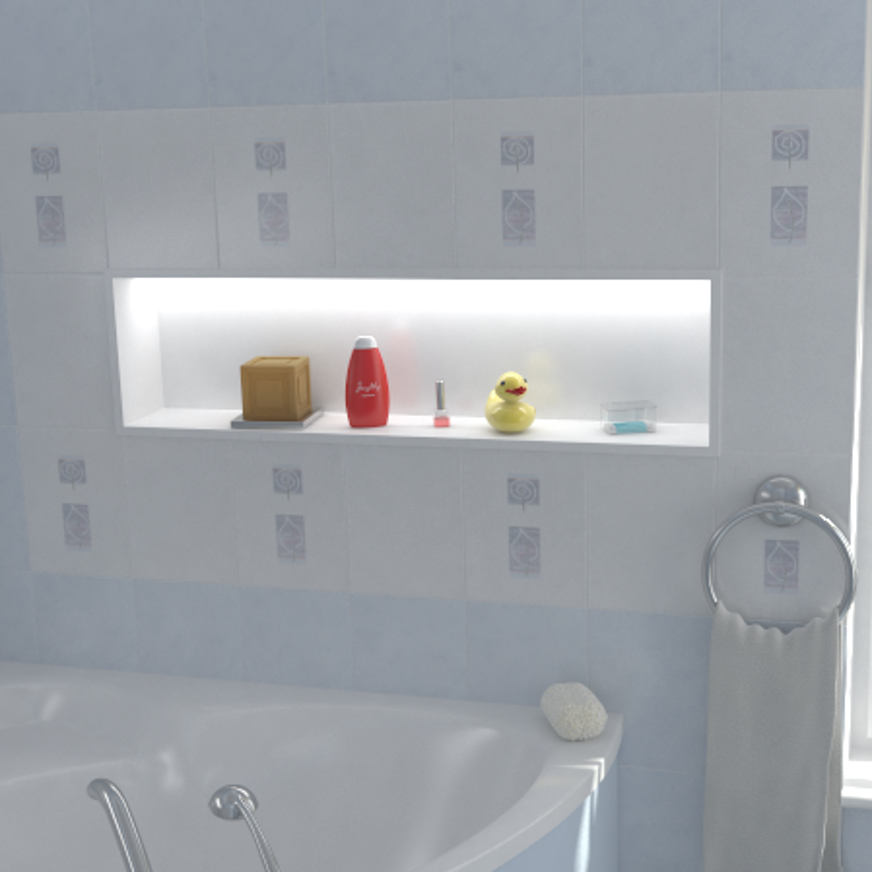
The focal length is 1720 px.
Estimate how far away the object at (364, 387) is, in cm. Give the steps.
Opposite edges: (367, 335), (367, 427)
Real span ≈ 19.0 cm
Apparent span = 427 - 335 = 92 px
Depth = focal length · real span / apparent span = 1720 · 19.0 / 92 = 355.2 cm
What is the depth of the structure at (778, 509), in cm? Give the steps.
Opposite edges: (702, 562), (854, 562)
Real span ≈ 28.8 cm
Apparent span = 854 - 702 = 152 px
Depth = focal length · real span / apparent span = 1720 · 28.8 / 152 = 325.9 cm
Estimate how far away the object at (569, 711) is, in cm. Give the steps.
Opposite edges: (542, 711), (606, 711)
Real span ≈ 12.6 cm
Apparent span = 606 - 542 = 64 px
Depth = focal length · real span / apparent span = 1720 · 12.6 / 64 = 338.6 cm
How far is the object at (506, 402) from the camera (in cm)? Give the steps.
Opposite edges: (510, 371), (510, 433)
Real span ≈ 12.5 cm
Apparent span = 433 - 371 = 62 px
Depth = focal length · real span / apparent span = 1720 · 12.5 / 62 = 346.8 cm
